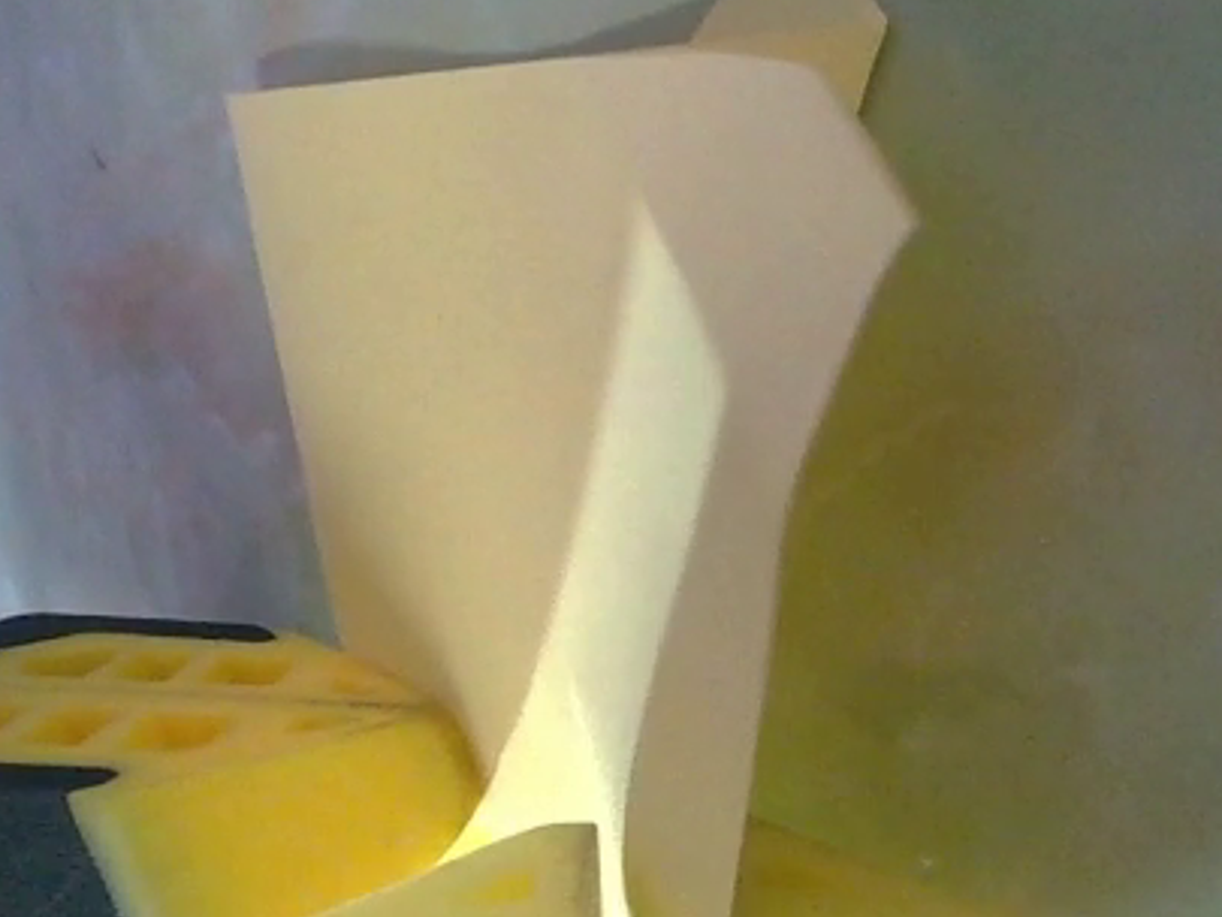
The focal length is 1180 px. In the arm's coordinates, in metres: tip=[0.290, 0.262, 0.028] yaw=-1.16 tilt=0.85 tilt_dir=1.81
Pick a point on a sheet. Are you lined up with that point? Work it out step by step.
Sheet: pixel (526, 381)
Where the gripper would land, going straight down: (668, 856)
Gap right in the picture ≈ -0.026 m
Gap up in the picture ≈ 0.033 m
Picture right, in the arm's axes = (cos(yaw), sin(yaw)) = (cos(-1.16), sin(-1.16)) = (0.399, -0.917)
Picture up, in the arm's axes = (-sin(yaw), cos(yaw)) = (0.917, 0.399)
Move = gap right × picture right + gap up × picture up = -0.026 × (0.399, -0.917) + 0.033 × (0.917, 0.399) = (0.020, 0.037) m
New position = tip + move = (0.290, 0.262) + (0.020, 0.037) = (0.310, 0.299) m
Length of the move = √(0.020² + 0.037²) = 0.042 m
Lined up (within 0.02 m)? 0.042 ≥ 0.02, so no
